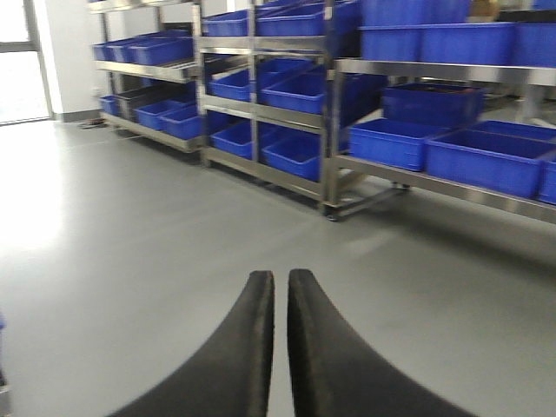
Measured from the camera, the spot at (324, 314) is 0.09 m away.
Depth-wise, of the spot at (350, 148) and the spot at (468, 402), the nearer is the spot at (468, 402).
In the real scene, the spot at (481, 273) and the spot at (344, 27) are separated by 1.37 m, point to point.
The spot at (344, 27) lies at roughly 2.23 m from the camera.
